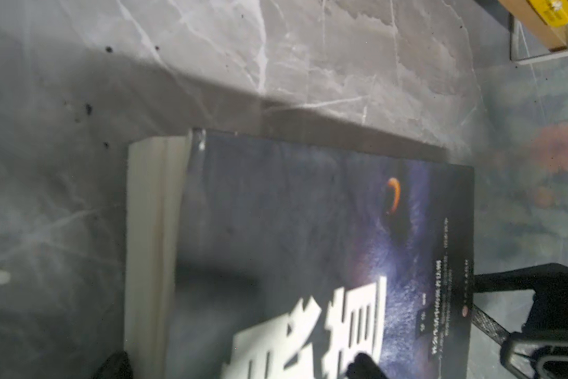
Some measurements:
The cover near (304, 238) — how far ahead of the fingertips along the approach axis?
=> It's 2.4 centimetres.
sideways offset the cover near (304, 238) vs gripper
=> Probably 1.7 centimetres right.
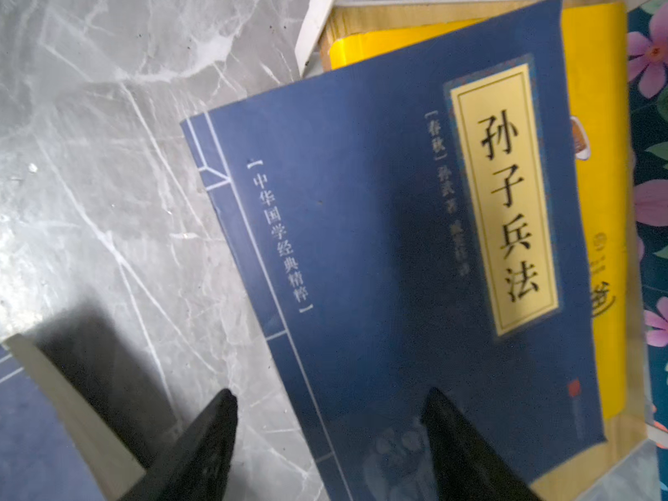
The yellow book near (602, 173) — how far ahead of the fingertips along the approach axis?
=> It's 7.3 centimetres.
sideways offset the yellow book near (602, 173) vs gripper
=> Probably 13.4 centimetres right.
